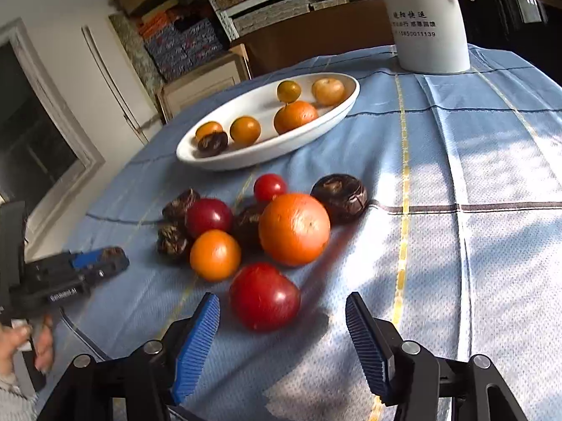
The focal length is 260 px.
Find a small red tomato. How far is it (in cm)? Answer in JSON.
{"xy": [268, 185], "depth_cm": 20.5}
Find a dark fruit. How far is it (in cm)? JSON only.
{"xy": [343, 194], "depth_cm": 17.1}
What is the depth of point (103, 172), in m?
1.133
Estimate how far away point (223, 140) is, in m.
0.310
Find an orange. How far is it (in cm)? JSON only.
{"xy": [294, 224], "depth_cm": 14.6}
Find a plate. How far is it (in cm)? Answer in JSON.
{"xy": [259, 103], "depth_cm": 39.6}
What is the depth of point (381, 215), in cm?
16.9
